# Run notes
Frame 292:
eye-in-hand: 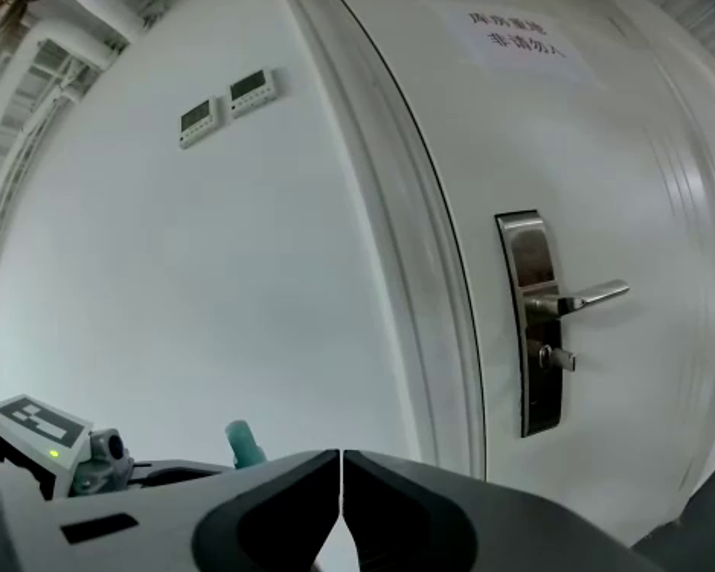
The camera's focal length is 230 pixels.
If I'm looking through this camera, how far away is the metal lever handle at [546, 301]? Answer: 26.7 centimetres
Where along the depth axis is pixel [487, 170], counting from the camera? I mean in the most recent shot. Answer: 29.3 centimetres
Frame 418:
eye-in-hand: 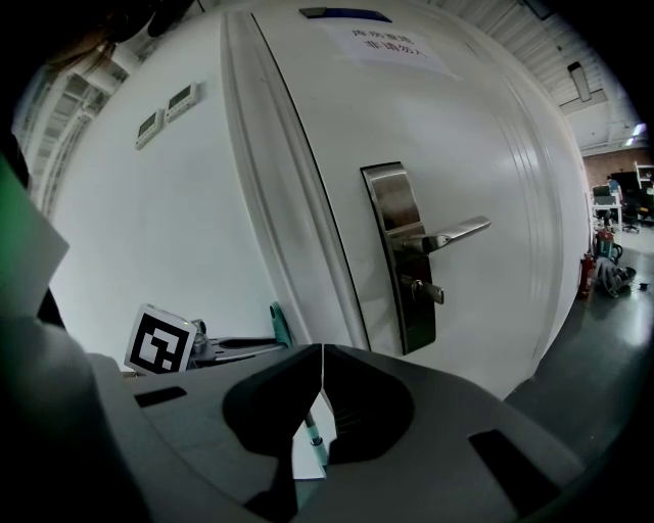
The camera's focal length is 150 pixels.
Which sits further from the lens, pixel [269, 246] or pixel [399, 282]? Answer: Pixel [399, 282]
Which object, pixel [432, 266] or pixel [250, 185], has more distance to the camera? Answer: Pixel [432, 266]
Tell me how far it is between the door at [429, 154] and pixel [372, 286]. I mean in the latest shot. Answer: 25.1 centimetres
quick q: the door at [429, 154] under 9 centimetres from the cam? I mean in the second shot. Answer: No
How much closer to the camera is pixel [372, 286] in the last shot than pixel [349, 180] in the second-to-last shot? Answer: 7.3 centimetres
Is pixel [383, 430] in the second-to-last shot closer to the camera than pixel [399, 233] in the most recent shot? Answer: No
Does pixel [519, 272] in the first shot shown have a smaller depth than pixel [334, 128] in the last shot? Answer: No
